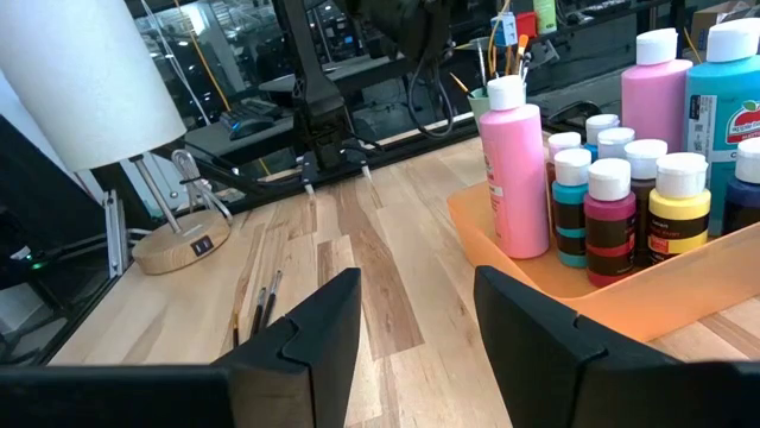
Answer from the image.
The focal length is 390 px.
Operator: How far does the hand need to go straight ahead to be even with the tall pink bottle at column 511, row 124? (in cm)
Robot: 21.5 centimetres in the pointing direction.
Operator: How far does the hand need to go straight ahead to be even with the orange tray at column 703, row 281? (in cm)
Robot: 11.2 centimetres in the pointing direction.
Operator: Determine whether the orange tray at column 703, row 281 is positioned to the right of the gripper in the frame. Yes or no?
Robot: yes
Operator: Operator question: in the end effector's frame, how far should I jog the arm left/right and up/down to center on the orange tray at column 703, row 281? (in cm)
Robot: Move the gripper 18.6 centimetres right and 6.7 centimetres down.
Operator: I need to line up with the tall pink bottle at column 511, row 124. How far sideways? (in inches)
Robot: Should be 3.4 inches right.
